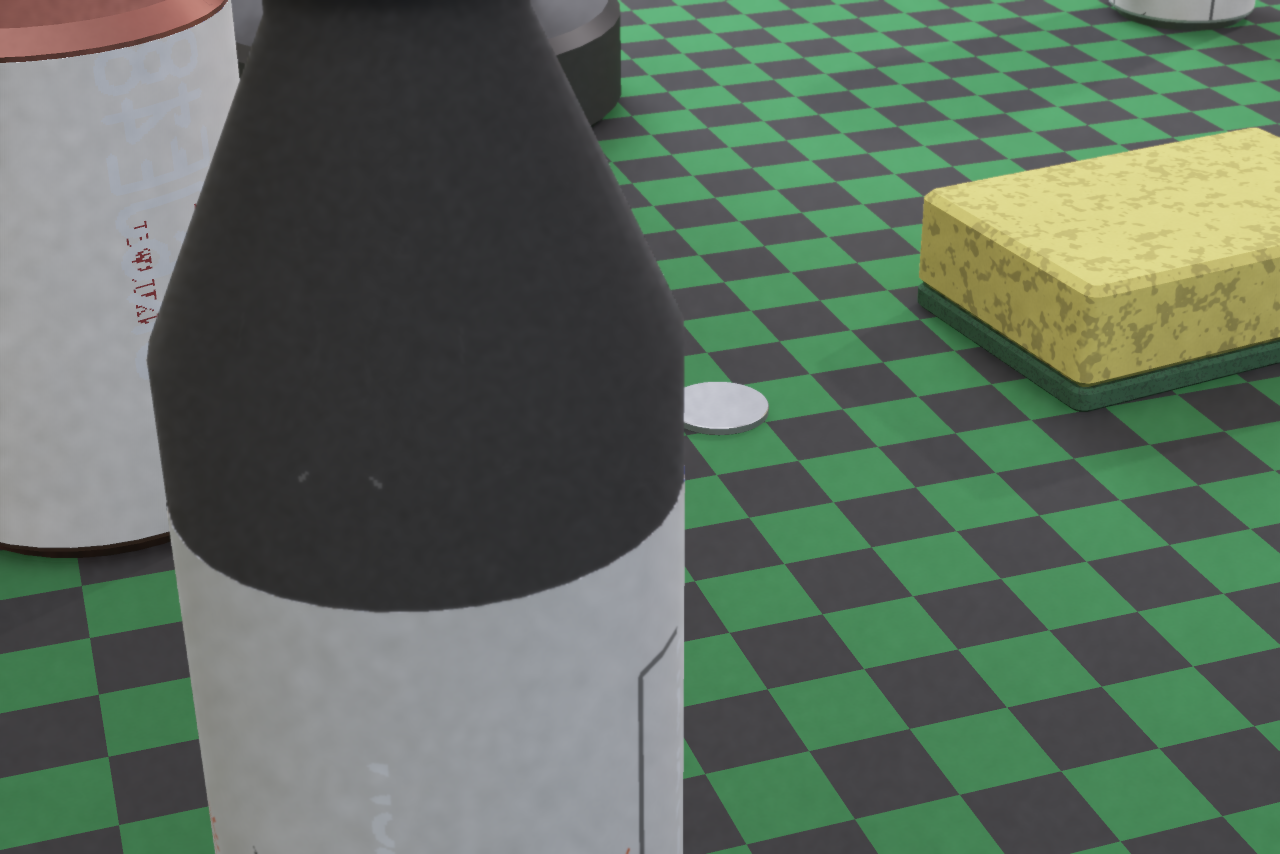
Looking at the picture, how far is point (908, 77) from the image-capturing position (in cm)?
66.6

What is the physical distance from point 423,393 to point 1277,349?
0.334m

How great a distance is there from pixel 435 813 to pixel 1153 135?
47.0cm

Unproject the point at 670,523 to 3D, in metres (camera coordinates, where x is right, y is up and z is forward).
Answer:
(0.003, -0.010, 0.206)

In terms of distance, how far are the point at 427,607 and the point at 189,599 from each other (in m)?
0.031

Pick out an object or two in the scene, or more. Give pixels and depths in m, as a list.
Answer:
- coin (723, 408): 0.446 m

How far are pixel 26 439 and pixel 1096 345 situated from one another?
9.13 inches

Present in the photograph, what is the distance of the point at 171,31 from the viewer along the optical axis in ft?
1.167

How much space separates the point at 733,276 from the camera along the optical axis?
1.698ft

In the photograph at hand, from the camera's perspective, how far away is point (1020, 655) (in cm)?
36.2

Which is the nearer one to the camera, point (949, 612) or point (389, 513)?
point (389, 513)

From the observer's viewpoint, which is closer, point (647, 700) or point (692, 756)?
point (647, 700)

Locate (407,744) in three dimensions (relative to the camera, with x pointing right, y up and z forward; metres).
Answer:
(-0.024, -0.032, 0.197)

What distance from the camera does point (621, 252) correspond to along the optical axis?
19.4 centimetres

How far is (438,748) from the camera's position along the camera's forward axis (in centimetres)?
19.7

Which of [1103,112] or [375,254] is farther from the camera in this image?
[1103,112]

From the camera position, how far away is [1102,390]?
1.463 ft

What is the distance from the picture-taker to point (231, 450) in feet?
0.611
